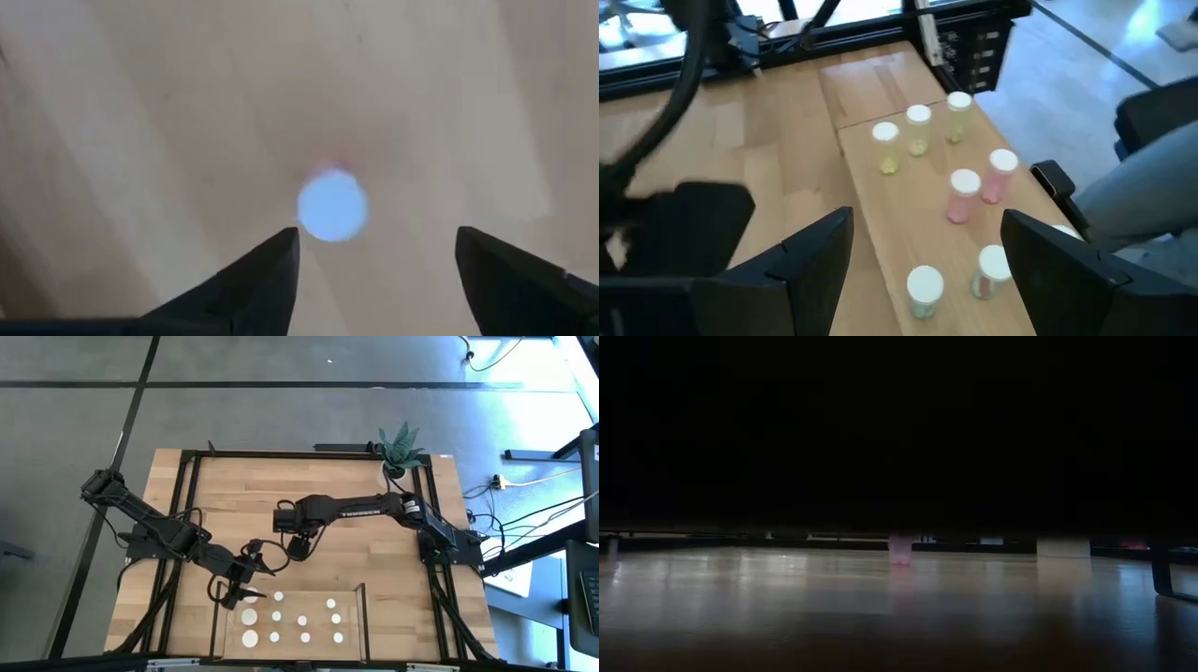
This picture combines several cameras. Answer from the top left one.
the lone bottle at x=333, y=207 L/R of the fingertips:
left
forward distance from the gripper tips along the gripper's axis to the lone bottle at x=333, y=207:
1 in
